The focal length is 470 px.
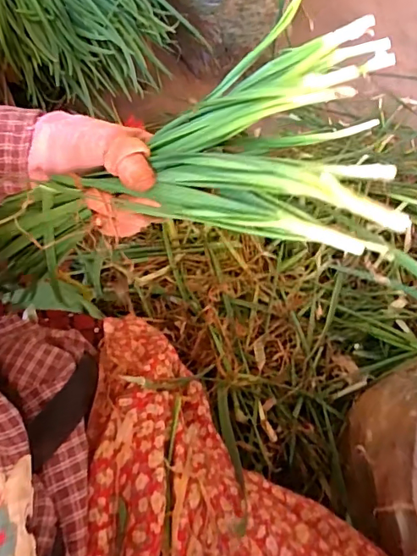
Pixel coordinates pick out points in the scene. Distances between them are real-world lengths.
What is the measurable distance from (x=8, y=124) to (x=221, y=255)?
43.8 centimetres

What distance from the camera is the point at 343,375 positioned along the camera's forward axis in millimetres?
712

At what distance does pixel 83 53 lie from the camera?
2.080ft

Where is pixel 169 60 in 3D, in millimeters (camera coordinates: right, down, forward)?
(-65, -360, 733)

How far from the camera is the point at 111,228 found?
0.35 meters

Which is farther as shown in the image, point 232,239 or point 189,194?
point 232,239

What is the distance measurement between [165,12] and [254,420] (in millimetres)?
616

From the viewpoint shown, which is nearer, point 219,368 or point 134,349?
point 134,349

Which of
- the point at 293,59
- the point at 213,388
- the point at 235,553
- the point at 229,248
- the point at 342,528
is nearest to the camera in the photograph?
the point at 293,59

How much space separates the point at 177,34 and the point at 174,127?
1.629ft

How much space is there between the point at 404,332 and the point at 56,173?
58.2cm

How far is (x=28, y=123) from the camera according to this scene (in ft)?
1.14

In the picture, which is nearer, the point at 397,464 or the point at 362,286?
the point at 397,464

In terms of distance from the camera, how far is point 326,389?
0.72 metres

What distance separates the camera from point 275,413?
26.02 inches

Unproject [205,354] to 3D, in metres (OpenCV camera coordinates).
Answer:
(-0.004, 0.096, 0.654)

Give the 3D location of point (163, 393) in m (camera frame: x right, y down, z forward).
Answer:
(-0.042, 0.104, 0.470)

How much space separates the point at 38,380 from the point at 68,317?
134 millimetres

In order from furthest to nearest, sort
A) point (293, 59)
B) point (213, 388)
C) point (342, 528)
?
1. point (213, 388)
2. point (342, 528)
3. point (293, 59)

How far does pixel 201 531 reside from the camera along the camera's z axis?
15.51 inches

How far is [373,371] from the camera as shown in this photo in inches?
28.13

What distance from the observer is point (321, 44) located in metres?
0.28

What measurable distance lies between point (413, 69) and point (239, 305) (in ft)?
2.60
